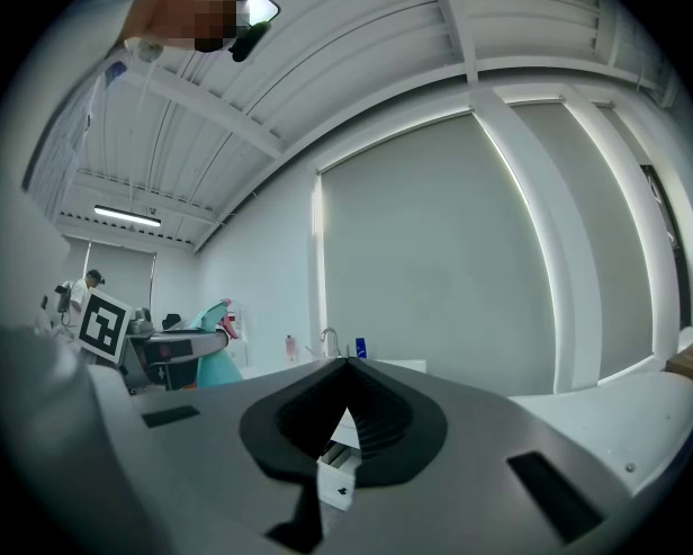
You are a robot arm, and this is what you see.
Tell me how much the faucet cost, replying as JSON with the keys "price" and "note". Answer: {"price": null, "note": "The photo doesn't show what the faucet cost, so I can't tell."}
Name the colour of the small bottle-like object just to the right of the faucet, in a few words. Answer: Dark blue
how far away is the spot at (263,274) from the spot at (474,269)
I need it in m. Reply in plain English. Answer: The actual distance between the spot at (474,269) and the spot at (263,274) is close to 1.80 meters.
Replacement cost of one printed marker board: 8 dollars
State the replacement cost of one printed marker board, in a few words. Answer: 8 dollars
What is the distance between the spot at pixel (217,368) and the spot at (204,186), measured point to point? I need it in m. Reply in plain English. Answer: The real-world distance between the spot at pixel (217,368) and the spot at (204,186) is approximately 3.06 meters.
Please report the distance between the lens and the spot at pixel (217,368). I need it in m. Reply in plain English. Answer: The range from the camera to the spot at pixel (217,368) is 0.17 meters.
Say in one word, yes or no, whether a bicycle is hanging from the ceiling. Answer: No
